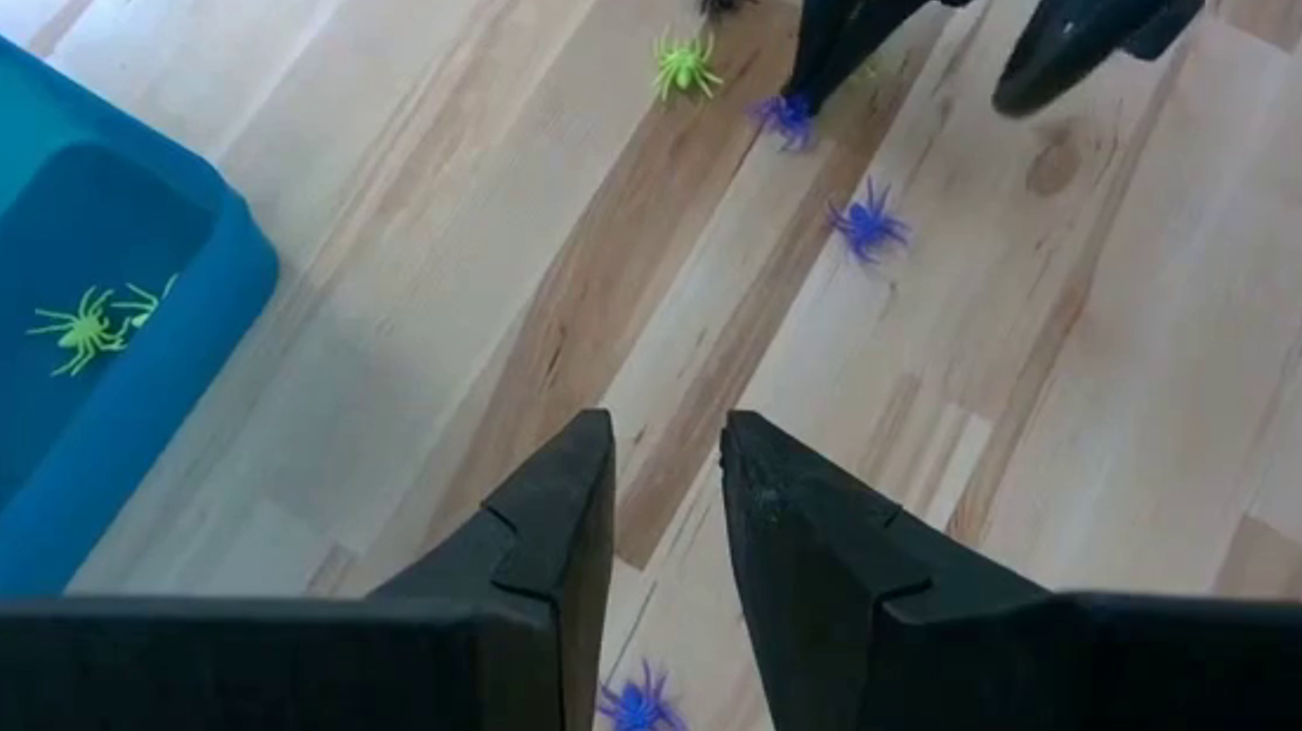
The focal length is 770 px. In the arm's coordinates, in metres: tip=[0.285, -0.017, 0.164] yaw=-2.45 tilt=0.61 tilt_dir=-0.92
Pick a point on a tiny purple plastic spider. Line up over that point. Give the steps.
Tiny purple plastic spider: pixel (781, 112)
Going straight down, the gripper lands at: (623, 492)
Offset right in the image ~ 0.066 m
Offset up in the image ~ 0.152 m
Image right, in the arm's axes = (cos(yaw), sin(yaw)) = (cos(-2.45), sin(-2.45)) = (-0.770, -0.638)
Image up, in the arm's axes = (-sin(yaw), cos(yaw)) = (0.638, -0.770)
Move = offset right * image right + offset up * image up = 0.066 * (-0.770, -0.638) + 0.152 * (0.638, -0.770) = (0.046, -0.159) m
Goal = tip + move = (0.285, -0.017) + (0.046, -0.159) = (0.331, -0.176) m
Distance to move = sqrt(0.046**2 + (-0.159)**2) = 0.166 m
Already lined up (within 0.02 m)? 0.166 >= 0.02, so no
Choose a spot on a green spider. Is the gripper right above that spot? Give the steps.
Green spider: pixel (86, 338)
Going straight down, the gripper lands at: (623, 492)
Offset right in the image ~ -0.201 m
Offset up in the image ~ 0.056 m
Image right, in the arm's axes = (cos(yaw), sin(yaw)) = (cos(-2.45), sin(-2.45)) = (-0.770, -0.638)
Image up, in the arm's axes = (-sin(yaw), cos(yaw)) = (0.638, -0.770)
Move = offset right * image right + offset up * image up = -0.201 * (-0.770, -0.638) + 0.056 * (0.638, -0.770) = (0.190, 0.085) m
Goal = tip + move = (0.285, -0.017) + (0.190, 0.085) = (0.475, 0.068) m
Distance to move = sqrt(0.190**2 + 0.085**2) = 0.208 m
Lined up (within 0.02 m)? 0.208 >= 0.02, so no
